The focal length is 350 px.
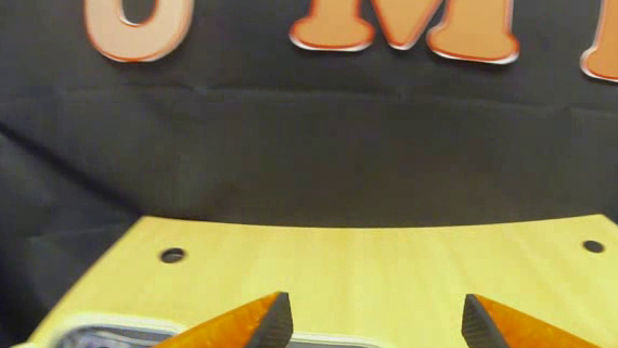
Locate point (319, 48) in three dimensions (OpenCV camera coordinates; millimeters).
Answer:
(10, -226, 519)

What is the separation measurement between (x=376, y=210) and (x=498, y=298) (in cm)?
31.5

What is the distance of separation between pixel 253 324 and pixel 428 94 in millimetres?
524

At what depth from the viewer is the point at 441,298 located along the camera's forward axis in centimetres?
49.2

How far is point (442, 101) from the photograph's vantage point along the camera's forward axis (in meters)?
0.547

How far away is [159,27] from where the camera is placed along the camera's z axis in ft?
1.707

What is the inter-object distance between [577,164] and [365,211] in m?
0.473

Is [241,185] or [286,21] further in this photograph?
[241,185]

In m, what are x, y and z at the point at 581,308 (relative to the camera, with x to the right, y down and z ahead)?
(0.418, 0.262, 0.390)

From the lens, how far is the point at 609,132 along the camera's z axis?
512 mm

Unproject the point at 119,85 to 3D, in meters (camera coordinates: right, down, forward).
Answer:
(-0.386, -0.187, 0.598)

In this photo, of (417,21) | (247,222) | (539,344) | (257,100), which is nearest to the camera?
(539,344)

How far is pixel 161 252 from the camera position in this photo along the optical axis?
2.122 ft

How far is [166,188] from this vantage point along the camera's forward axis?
0.728m

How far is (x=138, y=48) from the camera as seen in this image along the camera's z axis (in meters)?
0.546

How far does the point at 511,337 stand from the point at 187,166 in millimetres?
680

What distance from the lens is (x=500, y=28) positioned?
0.446 meters

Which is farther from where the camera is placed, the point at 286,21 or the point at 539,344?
the point at 286,21

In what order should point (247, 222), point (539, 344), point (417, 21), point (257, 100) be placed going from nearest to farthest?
point (539, 344) → point (417, 21) → point (257, 100) → point (247, 222)

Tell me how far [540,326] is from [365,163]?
0.546 meters

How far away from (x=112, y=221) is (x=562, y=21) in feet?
3.596

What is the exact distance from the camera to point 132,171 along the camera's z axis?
713 mm
